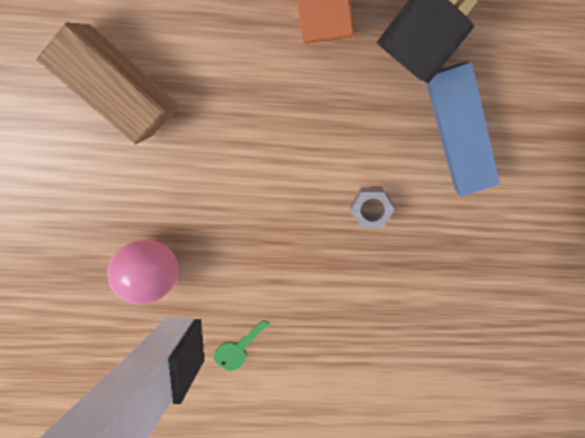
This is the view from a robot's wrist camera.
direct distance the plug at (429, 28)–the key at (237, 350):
27cm.
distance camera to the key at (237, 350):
38cm.
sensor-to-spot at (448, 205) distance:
32cm.
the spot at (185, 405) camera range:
40cm.
